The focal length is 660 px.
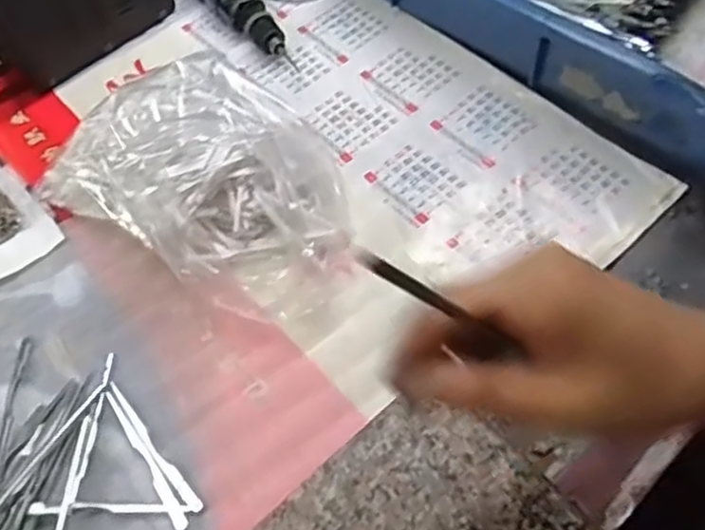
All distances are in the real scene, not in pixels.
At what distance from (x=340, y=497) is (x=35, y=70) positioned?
44.4 cm

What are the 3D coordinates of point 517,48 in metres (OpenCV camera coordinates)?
(0.126, -0.167, 0.514)

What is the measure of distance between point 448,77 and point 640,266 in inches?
8.59

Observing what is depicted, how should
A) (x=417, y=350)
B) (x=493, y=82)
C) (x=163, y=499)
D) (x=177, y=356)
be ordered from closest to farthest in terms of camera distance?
1. (x=417, y=350)
2. (x=163, y=499)
3. (x=177, y=356)
4. (x=493, y=82)

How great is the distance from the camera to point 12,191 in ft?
1.70

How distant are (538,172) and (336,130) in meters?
0.16

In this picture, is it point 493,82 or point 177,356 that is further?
point 493,82

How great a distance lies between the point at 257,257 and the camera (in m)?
0.47

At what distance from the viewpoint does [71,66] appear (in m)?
0.58

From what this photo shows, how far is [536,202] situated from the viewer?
1.590ft

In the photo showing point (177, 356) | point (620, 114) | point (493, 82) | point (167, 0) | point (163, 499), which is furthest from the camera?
point (167, 0)

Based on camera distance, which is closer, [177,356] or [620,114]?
[177,356]

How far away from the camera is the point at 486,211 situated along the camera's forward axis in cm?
48.5

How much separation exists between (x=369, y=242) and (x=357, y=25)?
0.23m

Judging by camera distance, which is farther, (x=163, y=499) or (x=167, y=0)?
(x=167, y=0)

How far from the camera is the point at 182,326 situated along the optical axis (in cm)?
45.5

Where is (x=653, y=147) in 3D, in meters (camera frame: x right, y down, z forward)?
(0.217, -0.086, 0.491)

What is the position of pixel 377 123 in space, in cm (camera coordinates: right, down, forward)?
(1.9, -11.5, 53.6)

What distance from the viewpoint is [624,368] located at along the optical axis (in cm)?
23.1

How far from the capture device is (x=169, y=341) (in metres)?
0.45

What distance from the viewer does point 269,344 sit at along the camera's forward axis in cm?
44.1

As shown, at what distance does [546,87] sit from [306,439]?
0.33m

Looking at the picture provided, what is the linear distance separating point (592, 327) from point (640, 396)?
3.0cm
